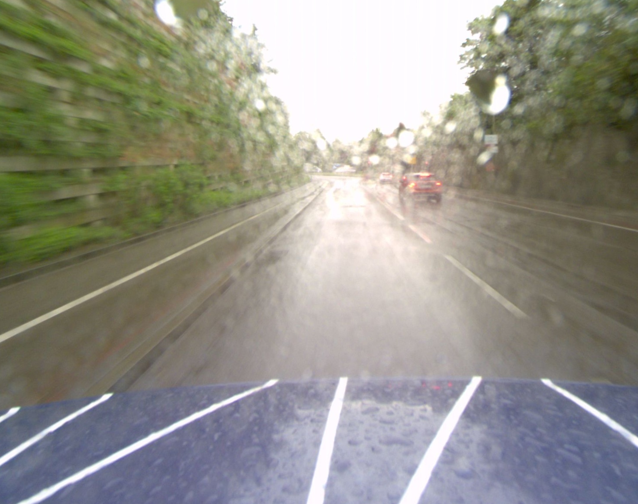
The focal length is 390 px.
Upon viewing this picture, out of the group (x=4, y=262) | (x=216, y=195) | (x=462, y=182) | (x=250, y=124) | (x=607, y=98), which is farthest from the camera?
(x=462, y=182)

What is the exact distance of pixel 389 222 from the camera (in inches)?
526

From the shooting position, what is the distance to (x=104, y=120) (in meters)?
10.0

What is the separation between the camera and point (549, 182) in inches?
654

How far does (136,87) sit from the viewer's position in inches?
494

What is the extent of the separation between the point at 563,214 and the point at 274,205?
12.5m

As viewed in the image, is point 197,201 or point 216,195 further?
point 216,195

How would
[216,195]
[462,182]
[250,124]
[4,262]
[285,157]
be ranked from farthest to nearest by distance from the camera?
[285,157]
[462,182]
[250,124]
[216,195]
[4,262]

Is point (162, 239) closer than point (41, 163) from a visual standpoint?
No

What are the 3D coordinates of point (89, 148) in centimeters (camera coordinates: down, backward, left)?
(-250, -946, 542)

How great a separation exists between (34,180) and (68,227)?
3.67 ft

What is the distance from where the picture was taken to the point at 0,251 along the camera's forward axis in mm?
6008

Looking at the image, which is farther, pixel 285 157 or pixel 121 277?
pixel 285 157

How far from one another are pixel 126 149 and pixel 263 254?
18.9ft

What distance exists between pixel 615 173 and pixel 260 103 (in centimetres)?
3051

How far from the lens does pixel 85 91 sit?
9.41m

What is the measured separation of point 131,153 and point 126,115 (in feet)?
3.99

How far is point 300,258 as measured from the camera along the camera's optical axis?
811 centimetres

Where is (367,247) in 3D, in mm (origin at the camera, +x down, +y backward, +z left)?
(-131, -9003, -1132)

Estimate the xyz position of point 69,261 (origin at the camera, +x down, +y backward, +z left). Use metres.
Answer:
(0.10, -7.31, 4.31)

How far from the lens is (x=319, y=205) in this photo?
2075 cm

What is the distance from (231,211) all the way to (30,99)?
29.1 feet

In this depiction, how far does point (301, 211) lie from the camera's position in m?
16.6
